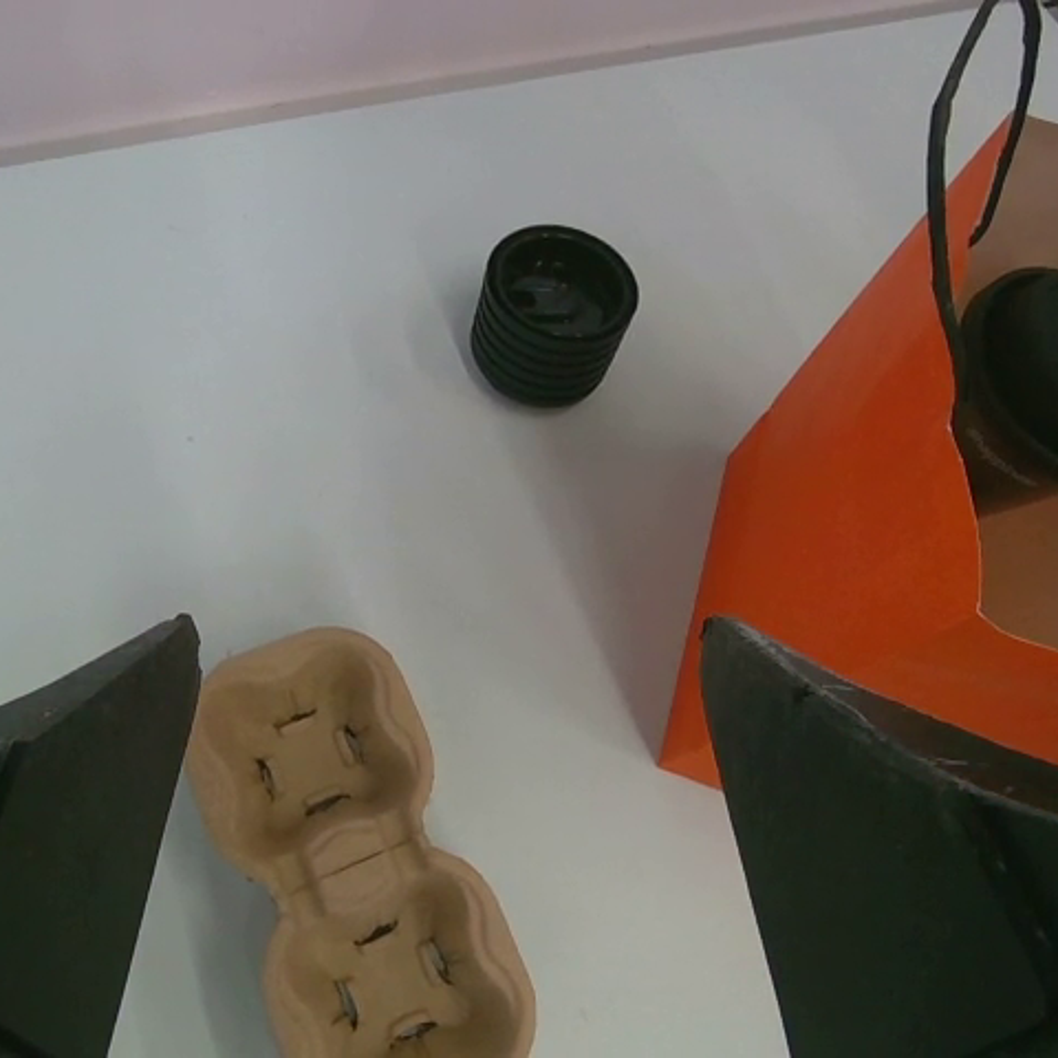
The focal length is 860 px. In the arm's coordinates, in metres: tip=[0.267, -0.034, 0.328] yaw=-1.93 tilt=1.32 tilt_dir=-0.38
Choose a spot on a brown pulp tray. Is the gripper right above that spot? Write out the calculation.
Brown pulp tray: pixel (391, 957)
Where the gripper would land: (395, 820)
Offset right in the image: about 0.000 m
Offset up in the image: about -0.057 m
Image right, in the arm's axes = (cos(yaw), sin(yaw)) = (cos(-1.93), sin(-1.93)) = (-0.352, -0.936)
Image up, in the arm's axes = (-sin(yaw), cos(yaw)) = (0.936, -0.352)
Move = offset right * image right + offset up * image up = 0.000 * (-0.352, -0.936) + (-0.057) * (0.936, -0.352) = (-0.053, 0.020) m
Target = tip + move = (0.267, -0.034) + (-0.053, 0.020) = (0.214, -0.014) m
Length of the move = sqrt((-0.053)^2 + 0.020^2) = 0.057 m
Lined up (within 0.02 m)? 0.057 >= 0.02, so no
